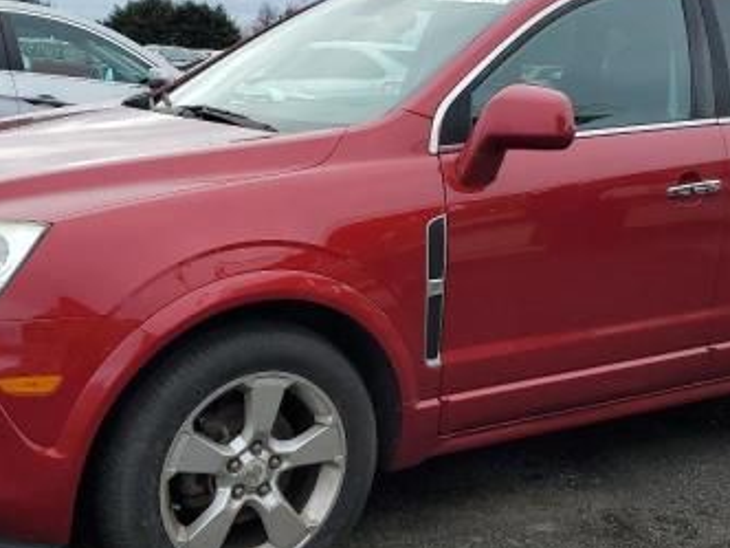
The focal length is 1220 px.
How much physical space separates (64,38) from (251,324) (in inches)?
242

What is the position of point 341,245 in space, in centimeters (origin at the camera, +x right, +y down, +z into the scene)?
(-6, -8, 322)

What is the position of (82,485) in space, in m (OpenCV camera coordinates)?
(-0.70, 0.53, 3.04)

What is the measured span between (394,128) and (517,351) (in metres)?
0.77

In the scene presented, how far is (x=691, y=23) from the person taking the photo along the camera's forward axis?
418 centimetres

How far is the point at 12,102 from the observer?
8.32 m

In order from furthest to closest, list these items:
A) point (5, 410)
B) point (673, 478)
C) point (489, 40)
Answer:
point (673, 478), point (489, 40), point (5, 410)

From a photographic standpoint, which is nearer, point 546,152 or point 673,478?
point 546,152

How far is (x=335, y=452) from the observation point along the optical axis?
10.7 ft

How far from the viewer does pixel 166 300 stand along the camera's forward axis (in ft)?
9.62

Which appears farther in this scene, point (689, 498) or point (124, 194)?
point (689, 498)

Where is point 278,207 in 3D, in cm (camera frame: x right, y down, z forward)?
(-22, -17, 314)

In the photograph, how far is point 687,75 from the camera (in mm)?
4106

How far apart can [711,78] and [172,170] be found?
6.56 ft

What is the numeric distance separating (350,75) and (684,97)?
3.74ft

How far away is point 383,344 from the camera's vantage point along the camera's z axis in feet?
10.9

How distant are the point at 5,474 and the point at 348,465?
0.91 metres

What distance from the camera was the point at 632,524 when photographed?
3932 mm

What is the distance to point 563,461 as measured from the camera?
448 cm

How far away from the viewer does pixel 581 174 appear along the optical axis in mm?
3688

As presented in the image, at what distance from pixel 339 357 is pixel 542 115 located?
846 millimetres

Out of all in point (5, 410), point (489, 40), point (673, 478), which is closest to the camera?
point (5, 410)

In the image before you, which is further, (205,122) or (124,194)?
(205,122)
